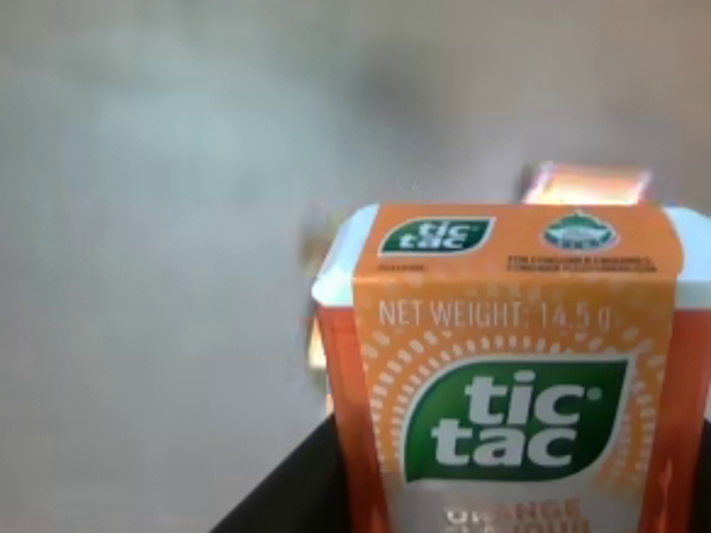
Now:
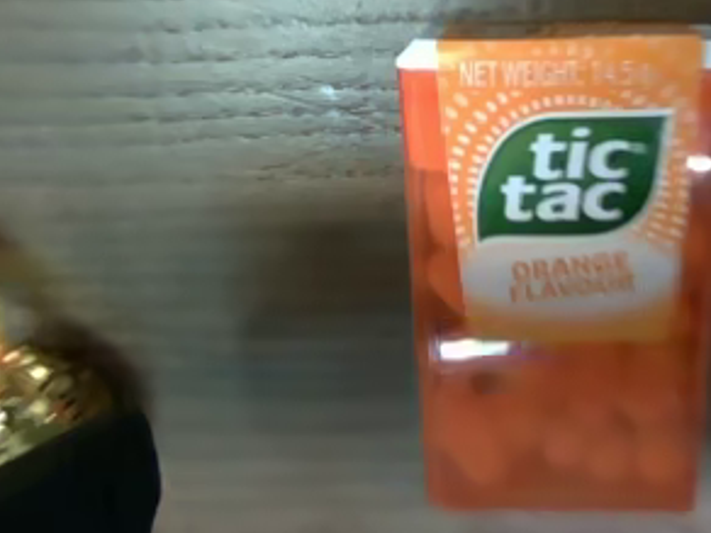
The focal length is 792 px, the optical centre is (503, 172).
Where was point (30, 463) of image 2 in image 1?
on the gripper
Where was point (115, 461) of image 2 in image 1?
on the gripper
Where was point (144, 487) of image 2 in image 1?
on the gripper
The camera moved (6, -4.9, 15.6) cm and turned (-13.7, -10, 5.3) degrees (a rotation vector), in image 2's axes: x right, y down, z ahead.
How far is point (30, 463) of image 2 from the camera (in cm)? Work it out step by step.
Same point in image 1: it moves with the camera, so can't triangulate
Depth by eye ≈ 8.1 cm
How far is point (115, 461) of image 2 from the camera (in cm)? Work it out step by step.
Same point in image 1: it moves with the camera, so can't triangulate
Depth by eye ≈ 9.2 cm
